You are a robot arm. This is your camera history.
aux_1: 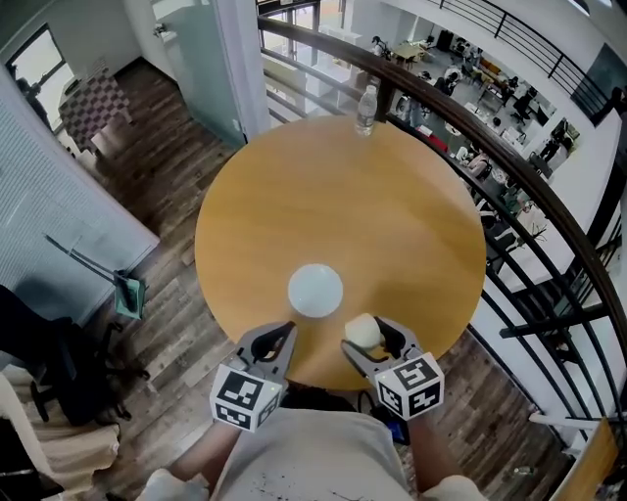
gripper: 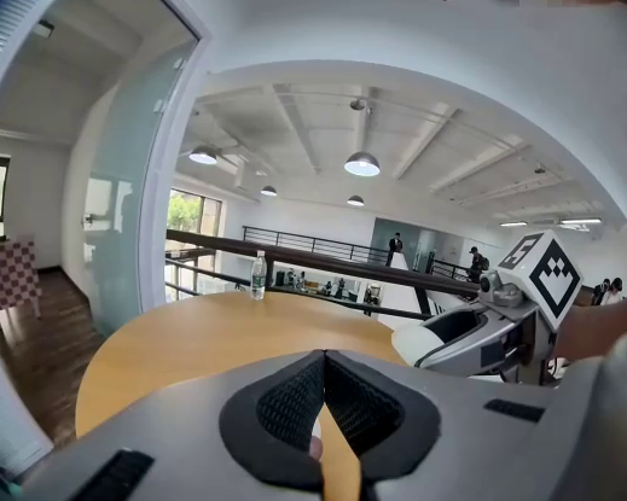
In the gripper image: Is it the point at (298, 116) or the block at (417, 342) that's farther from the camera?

the point at (298, 116)

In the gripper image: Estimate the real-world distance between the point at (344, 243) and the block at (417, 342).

Approximately 6.47 metres.

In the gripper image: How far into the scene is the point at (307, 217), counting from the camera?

It's roughly 6.75 metres from the lens.

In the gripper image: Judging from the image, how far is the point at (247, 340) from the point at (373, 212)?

Just about 6.45 metres.

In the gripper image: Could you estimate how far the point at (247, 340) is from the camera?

The camera is 0.51 metres from the point at (247, 340).

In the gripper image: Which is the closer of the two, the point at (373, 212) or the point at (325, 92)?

The point at (325, 92).

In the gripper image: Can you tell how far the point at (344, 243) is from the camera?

Looks like 6.53 metres.

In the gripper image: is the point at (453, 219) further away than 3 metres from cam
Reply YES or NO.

YES.

